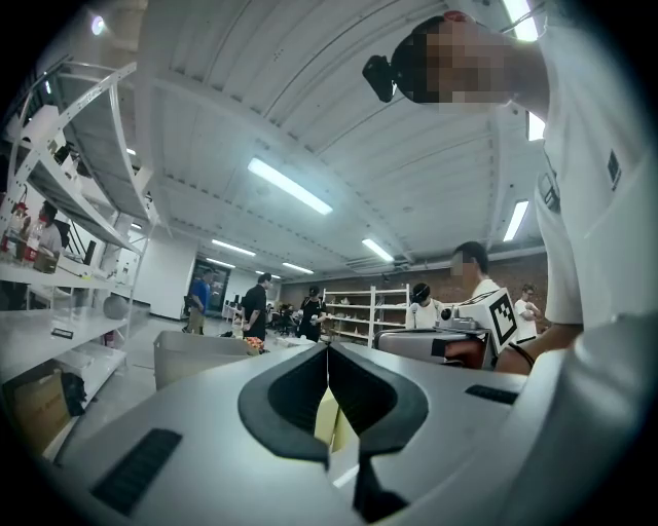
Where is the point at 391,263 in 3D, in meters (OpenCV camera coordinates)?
(1.873, -0.094, 4.319)

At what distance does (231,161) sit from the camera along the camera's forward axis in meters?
1.802

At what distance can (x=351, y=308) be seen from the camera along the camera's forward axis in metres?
5.221

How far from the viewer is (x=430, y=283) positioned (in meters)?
3.811

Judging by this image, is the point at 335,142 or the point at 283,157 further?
the point at 283,157

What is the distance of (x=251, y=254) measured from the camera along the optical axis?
431.5 centimetres

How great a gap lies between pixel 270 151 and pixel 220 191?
149.0 centimetres

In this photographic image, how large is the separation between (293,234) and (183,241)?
4.380m

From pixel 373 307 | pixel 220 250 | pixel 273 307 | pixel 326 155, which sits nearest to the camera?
pixel 326 155

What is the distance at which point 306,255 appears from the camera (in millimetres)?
5126

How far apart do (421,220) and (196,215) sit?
5.177 meters

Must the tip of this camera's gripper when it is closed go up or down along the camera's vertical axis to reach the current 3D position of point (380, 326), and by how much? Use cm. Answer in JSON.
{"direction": "down", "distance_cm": 174.5}

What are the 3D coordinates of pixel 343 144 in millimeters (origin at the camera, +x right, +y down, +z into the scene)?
(197, -1418, 1513)

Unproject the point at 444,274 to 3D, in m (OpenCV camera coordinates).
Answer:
(3.165, 0.217, 3.586)

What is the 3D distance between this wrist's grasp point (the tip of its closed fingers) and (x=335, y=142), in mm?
2042

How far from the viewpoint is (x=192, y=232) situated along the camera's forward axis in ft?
12.362

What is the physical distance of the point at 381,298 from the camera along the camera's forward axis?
4.597m

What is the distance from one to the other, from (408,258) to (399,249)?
26.48 inches

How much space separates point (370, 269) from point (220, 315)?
6085 millimetres

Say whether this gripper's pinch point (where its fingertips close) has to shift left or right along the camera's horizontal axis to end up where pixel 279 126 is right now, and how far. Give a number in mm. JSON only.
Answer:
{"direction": "left", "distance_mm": 539}

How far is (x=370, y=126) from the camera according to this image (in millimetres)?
1264

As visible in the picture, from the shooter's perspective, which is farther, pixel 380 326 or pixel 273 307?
pixel 273 307

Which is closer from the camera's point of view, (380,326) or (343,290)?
(380,326)

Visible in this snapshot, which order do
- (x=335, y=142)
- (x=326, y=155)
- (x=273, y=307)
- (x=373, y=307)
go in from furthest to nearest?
(x=273, y=307) → (x=373, y=307) → (x=326, y=155) → (x=335, y=142)

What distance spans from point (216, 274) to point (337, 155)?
20.032ft

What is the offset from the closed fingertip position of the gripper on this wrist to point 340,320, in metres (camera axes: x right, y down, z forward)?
(0.460, 1.735, 4.913)

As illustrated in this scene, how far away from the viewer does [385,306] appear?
163.25 inches
